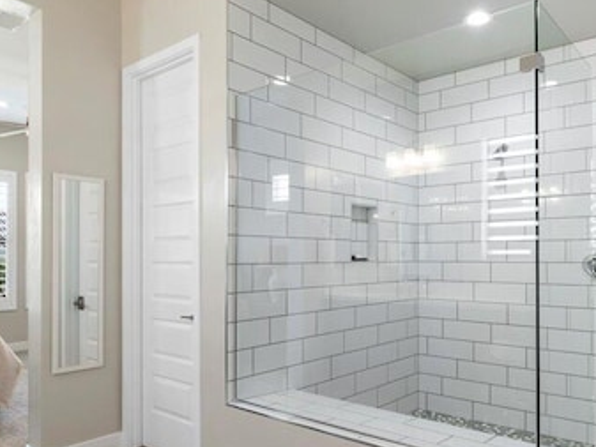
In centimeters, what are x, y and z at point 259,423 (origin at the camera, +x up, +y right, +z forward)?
(-90, -17, 227)

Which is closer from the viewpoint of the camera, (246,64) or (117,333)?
(246,64)

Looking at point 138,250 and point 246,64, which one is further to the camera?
point 138,250

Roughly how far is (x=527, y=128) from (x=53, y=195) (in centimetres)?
248

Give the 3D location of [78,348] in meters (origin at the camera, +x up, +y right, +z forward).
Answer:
(-0.71, -1.23, 2.94)

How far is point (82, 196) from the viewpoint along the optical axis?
3001 millimetres

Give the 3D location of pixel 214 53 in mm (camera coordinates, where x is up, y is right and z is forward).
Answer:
(845, -405, 2578)

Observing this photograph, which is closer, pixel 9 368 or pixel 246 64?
pixel 246 64

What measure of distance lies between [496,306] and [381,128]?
1.20 m

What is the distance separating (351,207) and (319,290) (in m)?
0.50

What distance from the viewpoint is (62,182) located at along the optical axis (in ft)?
9.56

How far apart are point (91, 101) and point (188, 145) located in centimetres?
67

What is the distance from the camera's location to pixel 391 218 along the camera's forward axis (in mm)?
2938

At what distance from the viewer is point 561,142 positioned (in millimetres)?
2349

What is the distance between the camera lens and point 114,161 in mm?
3131

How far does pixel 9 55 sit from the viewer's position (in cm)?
423

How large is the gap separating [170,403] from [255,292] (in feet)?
3.01

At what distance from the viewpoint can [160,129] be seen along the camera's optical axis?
3.07 metres

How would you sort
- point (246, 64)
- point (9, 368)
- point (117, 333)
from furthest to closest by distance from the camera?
1. point (9, 368)
2. point (117, 333)
3. point (246, 64)

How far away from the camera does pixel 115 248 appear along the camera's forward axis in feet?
10.2

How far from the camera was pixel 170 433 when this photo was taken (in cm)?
287

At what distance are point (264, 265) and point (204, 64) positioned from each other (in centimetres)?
107

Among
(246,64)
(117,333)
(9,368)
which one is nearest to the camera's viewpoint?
(246,64)
